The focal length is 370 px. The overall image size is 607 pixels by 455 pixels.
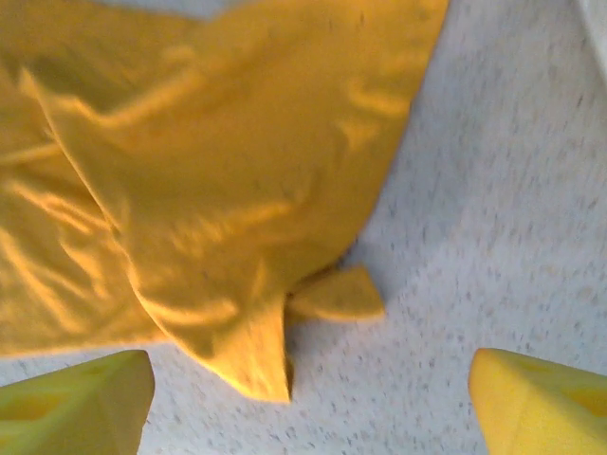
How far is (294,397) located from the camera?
8.77 inches

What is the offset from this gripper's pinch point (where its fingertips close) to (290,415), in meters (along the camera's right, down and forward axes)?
(-0.010, 0.076, 0.128)

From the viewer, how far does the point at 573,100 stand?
0.727 ft

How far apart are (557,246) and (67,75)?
1.181 ft

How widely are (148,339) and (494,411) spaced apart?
0.224 meters

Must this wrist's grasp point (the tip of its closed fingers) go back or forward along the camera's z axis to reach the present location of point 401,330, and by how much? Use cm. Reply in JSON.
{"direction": "forward", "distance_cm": 12.4}

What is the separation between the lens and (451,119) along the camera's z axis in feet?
0.769

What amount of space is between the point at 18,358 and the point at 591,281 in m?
0.376

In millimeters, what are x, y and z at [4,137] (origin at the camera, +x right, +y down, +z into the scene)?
(-247, -77, 302)

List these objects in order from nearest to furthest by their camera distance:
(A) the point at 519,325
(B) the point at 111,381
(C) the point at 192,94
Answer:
(B) the point at 111,381, (A) the point at 519,325, (C) the point at 192,94

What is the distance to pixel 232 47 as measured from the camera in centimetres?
26.4

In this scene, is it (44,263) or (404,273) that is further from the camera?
(44,263)

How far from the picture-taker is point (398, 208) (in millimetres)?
231

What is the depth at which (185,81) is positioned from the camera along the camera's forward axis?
0.261 m

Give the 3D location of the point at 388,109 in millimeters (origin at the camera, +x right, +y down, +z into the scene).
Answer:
(54, -79, 241)

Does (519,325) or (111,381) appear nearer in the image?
(111,381)

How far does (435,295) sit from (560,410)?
15.9 cm

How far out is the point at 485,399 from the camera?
0.086 m

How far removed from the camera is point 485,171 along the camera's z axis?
8.84 inches

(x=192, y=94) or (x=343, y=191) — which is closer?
(x=343, y=191)

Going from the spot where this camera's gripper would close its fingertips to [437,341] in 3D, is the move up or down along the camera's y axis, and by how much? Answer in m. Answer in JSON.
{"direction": "down", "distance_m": 0.029}

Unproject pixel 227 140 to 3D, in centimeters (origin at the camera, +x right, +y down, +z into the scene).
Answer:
(-5.4, -6.3, 25.8)

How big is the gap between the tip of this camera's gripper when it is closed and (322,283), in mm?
118

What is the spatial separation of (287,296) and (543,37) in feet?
0.745

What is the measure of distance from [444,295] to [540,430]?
0.506 ft

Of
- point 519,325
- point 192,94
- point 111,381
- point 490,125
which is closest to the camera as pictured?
point 111,381

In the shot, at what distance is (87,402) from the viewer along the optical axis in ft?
0.223
